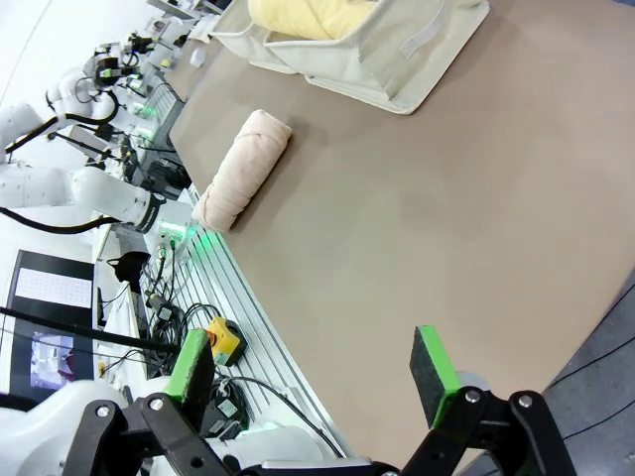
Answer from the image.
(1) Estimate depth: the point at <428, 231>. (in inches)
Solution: 14.2 in
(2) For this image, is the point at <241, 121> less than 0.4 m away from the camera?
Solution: no
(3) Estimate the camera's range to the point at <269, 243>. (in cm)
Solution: 53.2 cm
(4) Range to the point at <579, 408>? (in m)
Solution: 0.825 m
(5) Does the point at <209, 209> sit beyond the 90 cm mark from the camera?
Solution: no
